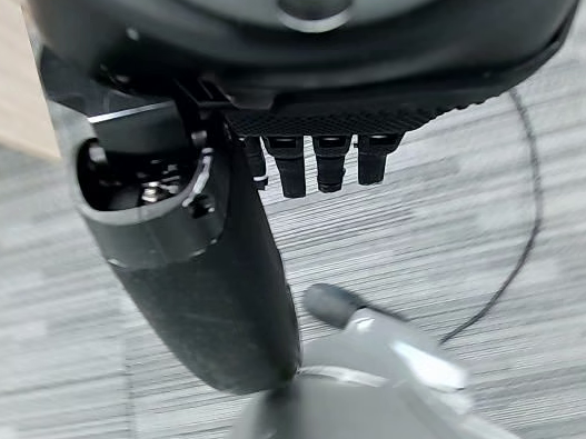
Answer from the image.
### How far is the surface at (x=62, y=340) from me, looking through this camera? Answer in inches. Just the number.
27.4

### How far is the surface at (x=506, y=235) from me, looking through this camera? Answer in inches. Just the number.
22.0

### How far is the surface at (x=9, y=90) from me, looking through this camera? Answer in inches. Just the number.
24.7

